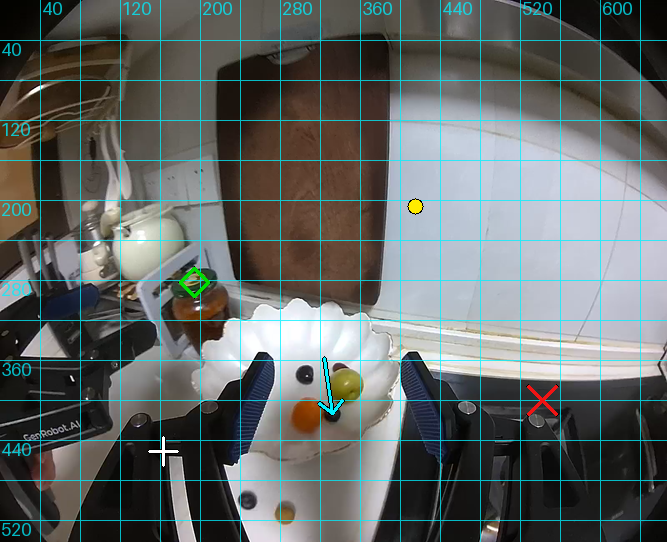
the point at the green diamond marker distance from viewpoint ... 36.2 centimeters
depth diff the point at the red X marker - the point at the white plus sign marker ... 22.5 centimeters
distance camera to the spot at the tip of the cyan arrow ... 30.4 centimeters
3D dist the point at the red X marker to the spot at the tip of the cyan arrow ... 33.4 centimeters
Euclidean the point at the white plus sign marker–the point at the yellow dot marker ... 35.7 centimeters
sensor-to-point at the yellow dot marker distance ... 32.9 centimeters
